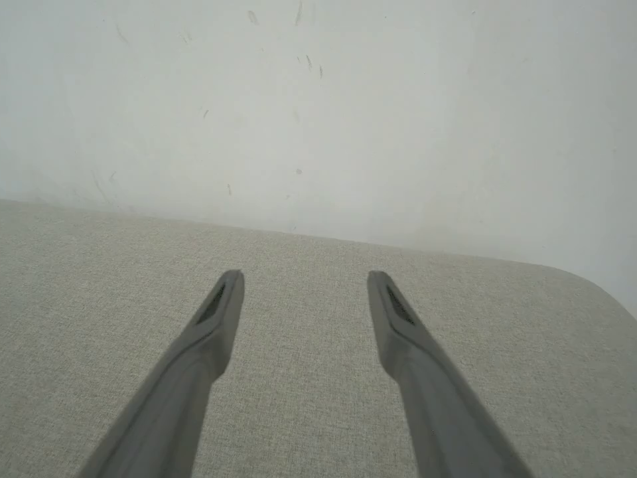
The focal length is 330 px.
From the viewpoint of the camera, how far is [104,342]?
0.827 feet

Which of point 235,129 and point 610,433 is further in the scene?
point 235,129

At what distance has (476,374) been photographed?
10.23 inches

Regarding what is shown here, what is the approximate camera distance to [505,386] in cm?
25.2

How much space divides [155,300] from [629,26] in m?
0.621

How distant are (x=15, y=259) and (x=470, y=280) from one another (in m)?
0.514

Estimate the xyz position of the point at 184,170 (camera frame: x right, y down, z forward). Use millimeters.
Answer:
(-236, -122, 581)

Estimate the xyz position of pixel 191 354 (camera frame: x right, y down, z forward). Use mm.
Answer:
(-29, 27, 73)

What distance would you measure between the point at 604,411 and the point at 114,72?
0.722 m

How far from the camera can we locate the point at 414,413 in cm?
7.1

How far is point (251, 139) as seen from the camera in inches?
21.12

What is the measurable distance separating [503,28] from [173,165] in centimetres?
52.7

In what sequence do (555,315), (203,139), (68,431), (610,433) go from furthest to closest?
(203,139), (555,315), (610,433), (68,431)

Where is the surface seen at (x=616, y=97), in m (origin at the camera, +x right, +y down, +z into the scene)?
(0.390, -0.185, 0.434)

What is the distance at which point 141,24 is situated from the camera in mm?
473

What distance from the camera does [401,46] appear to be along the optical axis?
44.5cm

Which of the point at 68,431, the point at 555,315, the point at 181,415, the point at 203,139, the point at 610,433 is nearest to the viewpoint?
the point at 181,415

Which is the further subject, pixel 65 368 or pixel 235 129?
pixel 235 129

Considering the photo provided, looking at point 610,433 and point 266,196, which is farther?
point 266,196

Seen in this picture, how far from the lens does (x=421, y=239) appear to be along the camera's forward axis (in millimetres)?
578

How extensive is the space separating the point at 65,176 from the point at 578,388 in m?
0.833

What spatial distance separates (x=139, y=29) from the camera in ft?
1.566

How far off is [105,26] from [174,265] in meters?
0.395
